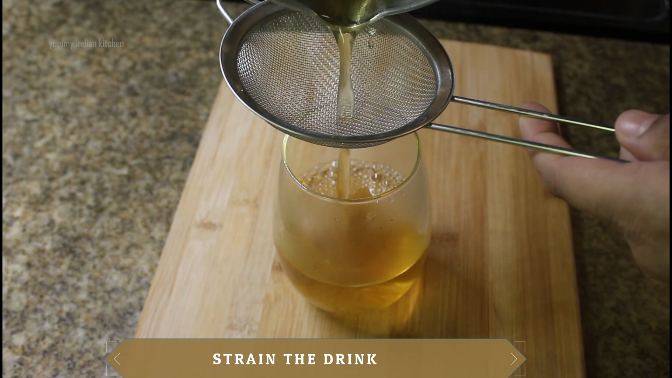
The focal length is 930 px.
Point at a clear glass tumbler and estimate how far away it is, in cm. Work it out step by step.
Position in the image: (352, 227)
Edges: (341, 312), (365, 148)
Span in pixels = sqrt((365 - 341)**2 + (312 - 148)**2) = 166 px
Physical span ~ 8.9 cm
Depth = focal length * physical span / span in pixels = 930 * 8.9 / 166 = 49.9 cm
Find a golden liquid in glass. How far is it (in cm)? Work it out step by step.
Position in the image: (353, 245)
Edges: (340, 312), (369, 163)
Span in pixels = sqrt((369 - 340)**2 + (312 - 163)**2) = 152 px
Physical span ~ 8.3 cm
Depth = focal length * physical span / span in pixels = 930 * 8.3 / 152 = 50.8 cm
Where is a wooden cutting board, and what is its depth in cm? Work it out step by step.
Position in the image: (465, 253)
Edges: (162, 253), (569, 223)
Span in pixels = sqrt((569 - 162)**2 + (253 - 223)**2) = 408 px
Physical span ~ 25.2 cm
Depth = focal length * physical span / span in pixels = 930 * 25.2 / 408 = 57.4 cm
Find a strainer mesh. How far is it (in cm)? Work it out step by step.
Position in the image: (313, 76)
Edges: (236, 61), (435, 92)
Span in pixels = sqrt((435 - 236)**2 + (92 - 61)**2) = 201 px
Physical span ~ 11.9 cm
Depth = focal length * physical span / span in pixels = 930 * 11.9 / 201 = 55.1 cm
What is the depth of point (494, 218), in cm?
59.1
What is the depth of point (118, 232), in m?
0.629
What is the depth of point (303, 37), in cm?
56.9
